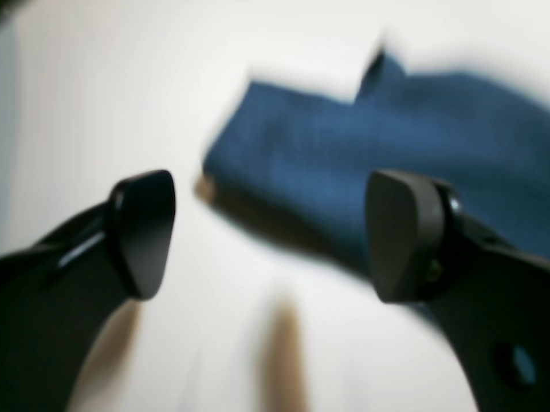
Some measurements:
Depth comparison of the spot at pixel (499, 26) and the spot at pixel (137, 122): the farther is the spot at pixel (499, 26).
The distance of the spot at pixel (216, 324) from the spot at pixel (137, 122) is about 14.0 cm.
In the real scene, the spot at pixel (176, 134) and the t-shirt @ (416, 143) are separated by 16.0 cm, point to point.
Comparing the spot at pixel (216, 324) with the white table @ (89, 86), the nearer to the camera is the spot at pixel (216, 324).
Comparing the spot at pixel (161, 379) with the spot at pixel (176, 134), the object at greater depth is the spot at pixel (176, 134).
Depth-wise, of the spot at pixel (274, 239) and the spot at pixel (533, 102), the nearer is the spot at pixel (274, 239).
The camera is separated from the t-shirt @ (416, 143) by 20.9 cm.
The white table @ (89, 86) and the spot at pixel (533, 102) sit about 31.5 cm from each other.
